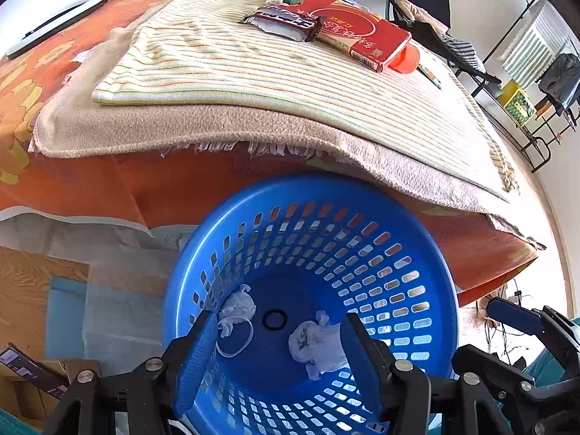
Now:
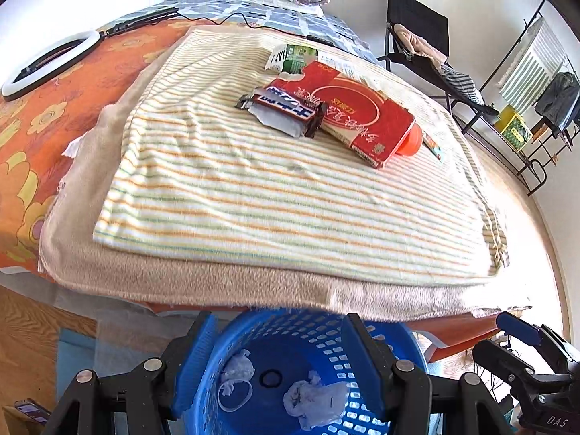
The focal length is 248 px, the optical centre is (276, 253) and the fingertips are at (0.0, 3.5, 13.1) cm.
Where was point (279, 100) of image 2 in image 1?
[280, 15]
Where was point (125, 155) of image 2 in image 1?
[133, 45]
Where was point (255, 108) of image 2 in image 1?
[258, 21]
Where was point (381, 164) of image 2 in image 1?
[381, 67]
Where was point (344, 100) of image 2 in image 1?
[342, 18]
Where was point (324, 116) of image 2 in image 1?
[323, 28]
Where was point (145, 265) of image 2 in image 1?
[140, 113]
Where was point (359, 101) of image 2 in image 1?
[355, 19]
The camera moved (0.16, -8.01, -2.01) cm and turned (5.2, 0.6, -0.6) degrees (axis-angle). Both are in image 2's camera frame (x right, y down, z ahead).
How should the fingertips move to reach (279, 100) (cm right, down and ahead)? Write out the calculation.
In image 1: (280, 15)
Lens distortion: too large to triangulate
Estimated depth ≈ 20.5 cm
Right of the camera ≈ 0.3 cm
Down from the camera ≈ -14.5 cm
Offset = (right, down, depth) - fingertips = (0.3, -14.5, 20.5) - (0.0, 3.5, 13.1) = (0.3, -18.0, 7.4) cm
If I closed now, would that point be between the fingertips? no
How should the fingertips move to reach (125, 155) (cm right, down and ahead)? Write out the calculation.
In image 1: (133, 45)
Lens distortion: too large to triangulate
Estimated depth ≈ 14.9 cm
Right of the camera ≈ -11.2 cm
Down from the camera ≈ -7.2 cm
Offset = (right, down, depth) - fingertips = (-11.2, -7.2, 14.9) - (0.0, 3.5, 13.1) = (-11.2, -10.7, 1.8) cm
If I closed now, would that point be between the fingertips? no
